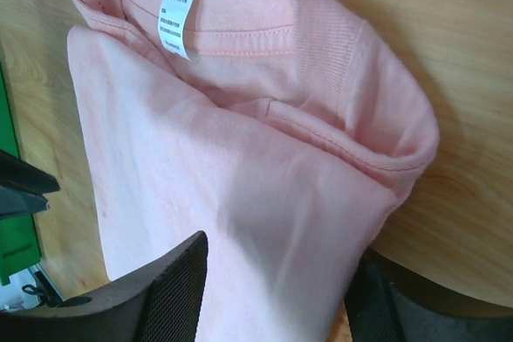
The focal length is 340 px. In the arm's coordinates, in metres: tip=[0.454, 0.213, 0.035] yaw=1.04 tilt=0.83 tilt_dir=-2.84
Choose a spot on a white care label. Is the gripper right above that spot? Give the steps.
White care label: pixel (177, 2)
Where the gripper would land: (272, 242)
Error right in the picture ≈ -0.065 m
Error up in the picture ≈ 0.103 m
Picture right, in the arm's axes = (cos(yaw), sin(yaw)) = (cos(1.04), sin(1.04)) = (0.506, 0.862)
Picture up, in the arm's axes = (-sin(yaw), cos(yaw)) = (-0.862, 0.506)
Move = error right × picture right + error up × picture up = -0.065 × (0.506, 0.862) + 0.103 × (-0.862, 0.506) = (-0.122, -0.004) m
Target = tip + move = (0.454, 0.213) + (-0.122, -0.004) = (0.332, 0.209) m
Length of the move = √((-0.122)² + (-0.004)²) = 0.122 m
Lined up (within 0.02 m)? 0.122 ≥ 0.02, so no
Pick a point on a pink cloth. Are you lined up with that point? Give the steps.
Pink cloth: pixel (282, 145)
Where the gripper would land: (272, 242)
Error right in the picture ≈ 0.006 m
Error up in the picture ≈ 0.044 m
Picture right, in the arm's axes = (cos(yaw), sin(yaw)) = (cos(1.04), sin(1.04)) = (0.506, 0.862)
Picture up, in the arm's axes = (-sin(yaw), cos(yaw)) = (-0.862, 0.506)
Move = error right × picture right + error up × picture up = 0.006 × (0.506, 0.862) + 0.044 × (-0.862, 0.506) = (-0.035, 0.027) m
Target = tip + move = (0.454, 0.213) + (-0.035, 0.027) = (0.419, 0.240) m
Length of the move = √((-0.035)² + 0.027²) = 0.044 m
Lined up (within 0.02 m)? 0.044 ≥ 0.02, so no
